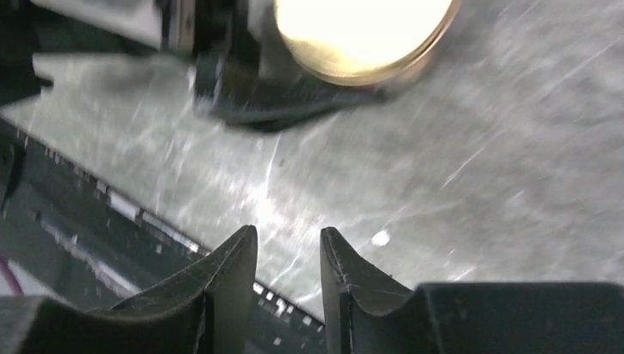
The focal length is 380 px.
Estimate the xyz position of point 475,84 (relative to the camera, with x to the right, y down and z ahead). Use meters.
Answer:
(0.094, -0.053, 0.219)

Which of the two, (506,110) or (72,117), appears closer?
(506,110)

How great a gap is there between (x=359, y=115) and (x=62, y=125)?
0.259 m

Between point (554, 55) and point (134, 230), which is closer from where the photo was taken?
point (554, 55)

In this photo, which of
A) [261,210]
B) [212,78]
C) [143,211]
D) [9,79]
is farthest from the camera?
[143,211]

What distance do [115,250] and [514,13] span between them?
13.02 inches

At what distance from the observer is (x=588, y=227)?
0.207 meters

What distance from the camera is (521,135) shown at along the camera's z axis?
0.701ft

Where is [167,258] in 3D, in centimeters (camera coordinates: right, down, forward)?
(-11.5, 6.5, 29.2)

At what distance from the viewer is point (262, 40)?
0.255 m

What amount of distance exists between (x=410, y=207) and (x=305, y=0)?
13.4 cm

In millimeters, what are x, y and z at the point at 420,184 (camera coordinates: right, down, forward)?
(67, 5, 232)

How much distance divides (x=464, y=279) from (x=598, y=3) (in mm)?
165

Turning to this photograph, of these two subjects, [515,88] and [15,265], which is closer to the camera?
[515,88]

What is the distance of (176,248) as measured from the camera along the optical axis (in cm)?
29.0

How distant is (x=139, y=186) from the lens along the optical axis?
0.976ft

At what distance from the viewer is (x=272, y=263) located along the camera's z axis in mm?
267

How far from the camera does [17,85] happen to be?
0.670 ft

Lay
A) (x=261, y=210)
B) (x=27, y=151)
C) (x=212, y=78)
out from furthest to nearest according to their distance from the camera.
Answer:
(x=27, y=151) → (x=261, y=210) → (x=212, y=78)

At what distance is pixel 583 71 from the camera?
7.98 inches

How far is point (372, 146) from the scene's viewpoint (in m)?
0.239

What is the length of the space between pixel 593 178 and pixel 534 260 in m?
0.054

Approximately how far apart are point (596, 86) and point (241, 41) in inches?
7.47
